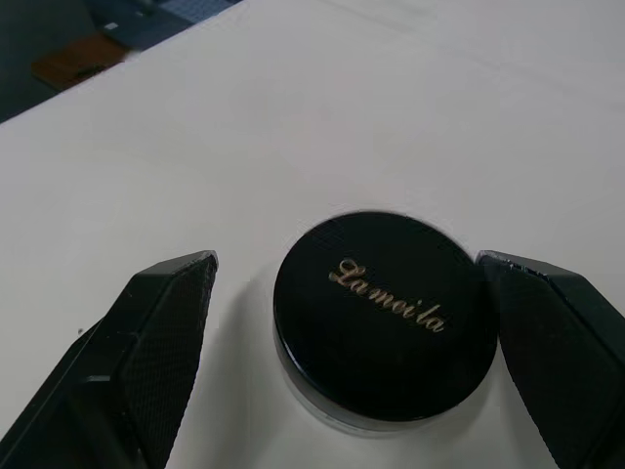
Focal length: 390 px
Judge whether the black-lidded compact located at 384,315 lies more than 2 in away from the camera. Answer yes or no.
Yes

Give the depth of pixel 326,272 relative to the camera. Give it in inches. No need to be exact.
About 3 in from the camera.

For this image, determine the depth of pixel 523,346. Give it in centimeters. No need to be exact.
Estimated at 8 cm.

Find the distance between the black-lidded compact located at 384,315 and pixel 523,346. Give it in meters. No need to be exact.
They're about 0.03 m apart.

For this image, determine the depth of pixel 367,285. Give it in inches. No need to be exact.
3 in, roughly.

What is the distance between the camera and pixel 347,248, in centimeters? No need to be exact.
Depth: 9 cm.

